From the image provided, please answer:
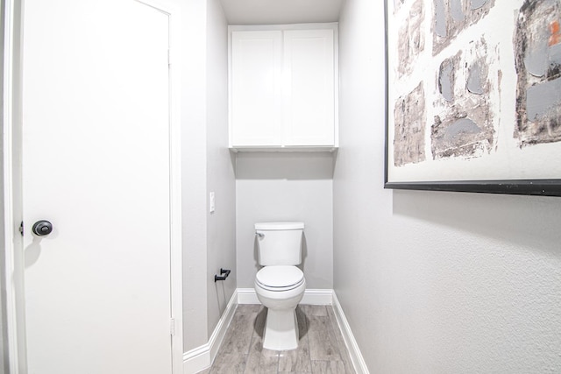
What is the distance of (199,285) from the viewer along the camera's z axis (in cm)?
133

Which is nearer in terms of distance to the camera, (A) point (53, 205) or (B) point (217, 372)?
(A) point (53, 205)

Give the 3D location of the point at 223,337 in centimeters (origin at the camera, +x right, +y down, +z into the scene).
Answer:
(-41, 110, 160)

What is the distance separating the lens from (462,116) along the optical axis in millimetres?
490

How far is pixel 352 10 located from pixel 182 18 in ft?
3.43

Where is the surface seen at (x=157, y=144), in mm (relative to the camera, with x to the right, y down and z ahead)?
(-668, -228, 1194)

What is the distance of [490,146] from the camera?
42cm

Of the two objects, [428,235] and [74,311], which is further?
[74,311]

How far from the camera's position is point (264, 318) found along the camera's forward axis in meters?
1.84

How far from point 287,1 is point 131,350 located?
2.45m

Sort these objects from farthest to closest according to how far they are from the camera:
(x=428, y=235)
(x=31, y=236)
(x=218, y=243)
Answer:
(x=218, y=243) → (x=31, y=236) → (x=428, y=235)

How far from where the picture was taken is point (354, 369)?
1.28 meters

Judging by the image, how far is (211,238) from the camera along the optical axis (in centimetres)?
144

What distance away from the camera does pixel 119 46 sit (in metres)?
1.08

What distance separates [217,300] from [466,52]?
176 cm

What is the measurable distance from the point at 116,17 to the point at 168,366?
6.04 ft

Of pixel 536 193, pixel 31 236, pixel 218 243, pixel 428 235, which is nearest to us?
pixel 536 193

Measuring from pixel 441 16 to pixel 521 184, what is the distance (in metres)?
0.48

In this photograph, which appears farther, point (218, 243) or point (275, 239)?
point (275, 239)

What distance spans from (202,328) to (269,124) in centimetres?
156

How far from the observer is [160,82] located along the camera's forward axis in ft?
3.96

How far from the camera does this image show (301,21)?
73.8 inches

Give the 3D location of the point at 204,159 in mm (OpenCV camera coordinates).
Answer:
(-463, -166, 1346)
